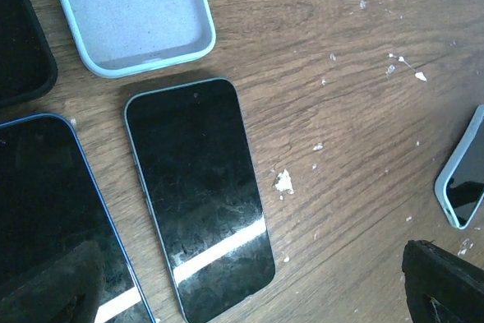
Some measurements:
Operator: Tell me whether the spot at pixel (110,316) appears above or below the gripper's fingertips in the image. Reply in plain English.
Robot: In the image, the spot at pixel (110,316) is below the gripper's fingertips.
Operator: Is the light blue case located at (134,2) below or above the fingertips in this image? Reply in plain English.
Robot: In the image, the light blue case located at (134,2) is above the fingertips.
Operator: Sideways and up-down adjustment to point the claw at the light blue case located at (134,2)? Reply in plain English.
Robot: Correction is 6.5 cm to the left and 6.9 cm up.
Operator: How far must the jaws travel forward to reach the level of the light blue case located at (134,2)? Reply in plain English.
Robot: I'd say 12.2 cm.
